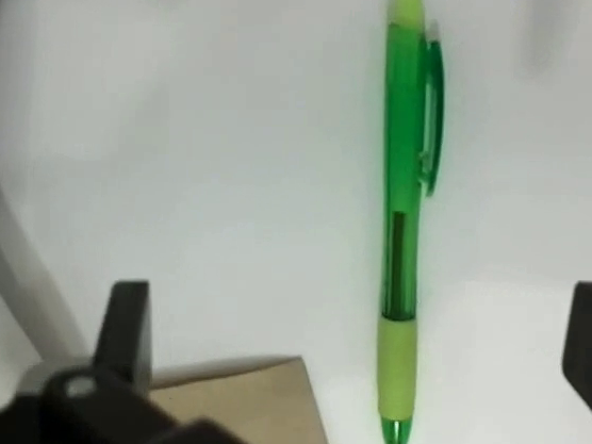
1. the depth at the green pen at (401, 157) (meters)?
Its depth is about 0.216 m.
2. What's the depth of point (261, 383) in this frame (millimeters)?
I'd estimate 250 mm.
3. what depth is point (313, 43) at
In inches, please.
8.4 in from the camera.
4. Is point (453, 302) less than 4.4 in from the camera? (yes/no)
No.
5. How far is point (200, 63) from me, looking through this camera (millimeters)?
218 mm from the camera.
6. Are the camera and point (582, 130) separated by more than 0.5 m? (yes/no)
No.
